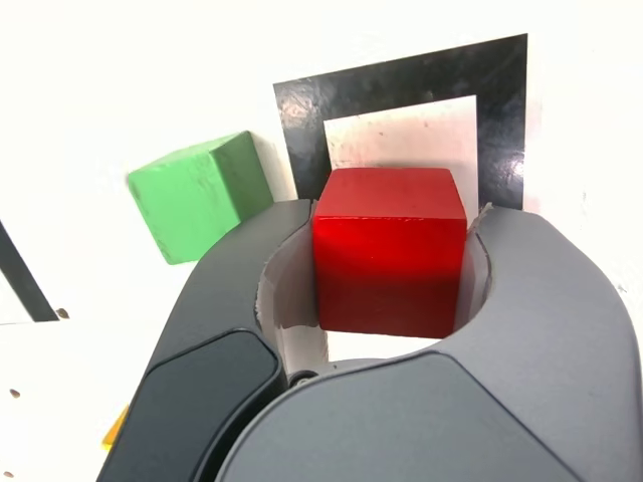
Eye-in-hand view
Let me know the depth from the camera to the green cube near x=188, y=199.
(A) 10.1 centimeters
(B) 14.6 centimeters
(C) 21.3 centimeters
(B)
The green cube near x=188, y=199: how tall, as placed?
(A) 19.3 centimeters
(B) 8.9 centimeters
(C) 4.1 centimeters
(C)
